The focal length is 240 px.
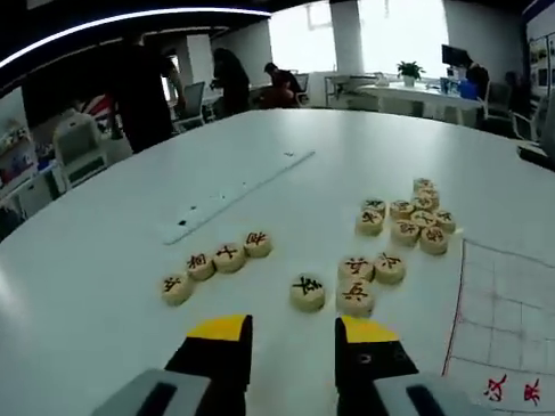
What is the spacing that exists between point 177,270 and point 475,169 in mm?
456

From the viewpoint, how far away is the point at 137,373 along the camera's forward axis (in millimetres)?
117

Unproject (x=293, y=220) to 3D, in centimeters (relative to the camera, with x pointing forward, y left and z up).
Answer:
(25.4, -1.7, -1.3)

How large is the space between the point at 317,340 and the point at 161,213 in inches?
10.51

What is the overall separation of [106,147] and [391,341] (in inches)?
100.55

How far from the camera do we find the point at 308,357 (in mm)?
125

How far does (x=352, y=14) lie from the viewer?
3371 mm

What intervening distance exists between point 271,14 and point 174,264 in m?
6.065

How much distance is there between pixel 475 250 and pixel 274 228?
0.205 m

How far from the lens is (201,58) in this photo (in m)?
5.076

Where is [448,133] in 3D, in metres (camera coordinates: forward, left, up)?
(0.473, -0.429, 0.188)

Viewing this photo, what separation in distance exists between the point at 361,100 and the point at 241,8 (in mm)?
3189

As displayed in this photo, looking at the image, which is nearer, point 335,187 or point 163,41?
point 335,187

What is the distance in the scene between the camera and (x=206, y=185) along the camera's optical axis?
0.365 metres

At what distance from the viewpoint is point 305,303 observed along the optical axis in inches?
6.01

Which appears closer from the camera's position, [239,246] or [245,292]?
[245,292]

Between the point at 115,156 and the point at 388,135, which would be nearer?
the point at 388,135

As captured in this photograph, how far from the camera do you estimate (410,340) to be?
0.388 feet

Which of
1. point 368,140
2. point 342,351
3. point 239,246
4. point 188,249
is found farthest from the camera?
point 368,140

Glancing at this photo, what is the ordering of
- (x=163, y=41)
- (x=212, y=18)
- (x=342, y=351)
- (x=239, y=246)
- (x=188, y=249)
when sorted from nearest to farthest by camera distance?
(x=342, y=351) → (x=239, y=246) → (x=188, y=249) → (x=212, y=18) → (x=163, y=41)

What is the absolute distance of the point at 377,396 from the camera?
0.153 feet

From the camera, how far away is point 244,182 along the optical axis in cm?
35.2

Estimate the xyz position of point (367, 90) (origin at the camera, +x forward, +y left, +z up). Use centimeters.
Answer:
(192.2, -82.3, 108.7)
